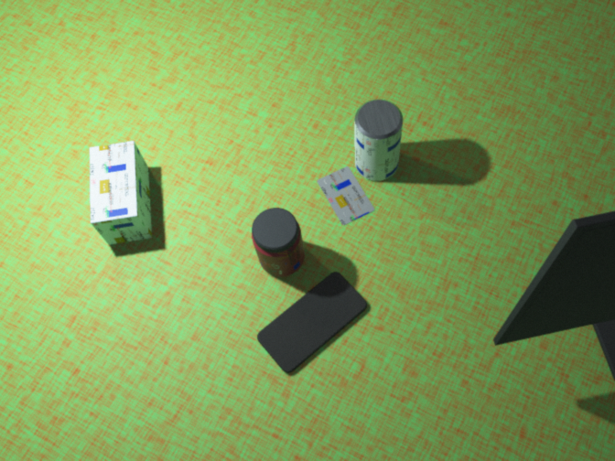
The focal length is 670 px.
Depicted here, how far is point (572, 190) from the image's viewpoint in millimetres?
979

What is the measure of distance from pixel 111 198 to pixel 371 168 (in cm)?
36.8

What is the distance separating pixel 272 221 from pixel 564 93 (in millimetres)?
528

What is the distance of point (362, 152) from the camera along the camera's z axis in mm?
947

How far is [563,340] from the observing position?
88.6 cm

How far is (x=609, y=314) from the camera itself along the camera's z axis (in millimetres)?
771

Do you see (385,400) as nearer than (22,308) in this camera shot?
Yes

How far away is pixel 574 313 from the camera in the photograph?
73.4 cm

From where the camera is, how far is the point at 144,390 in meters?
0.898

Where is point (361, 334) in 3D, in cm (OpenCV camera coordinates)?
(7.4, 14.1, 90.9)

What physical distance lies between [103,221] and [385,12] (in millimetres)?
591

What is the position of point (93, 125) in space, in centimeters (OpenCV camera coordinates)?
(-34.0, -16.7, 108.5)

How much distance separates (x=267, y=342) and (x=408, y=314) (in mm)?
196

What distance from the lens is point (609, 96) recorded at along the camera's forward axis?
1.045 meters

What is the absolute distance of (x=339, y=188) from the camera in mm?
1006
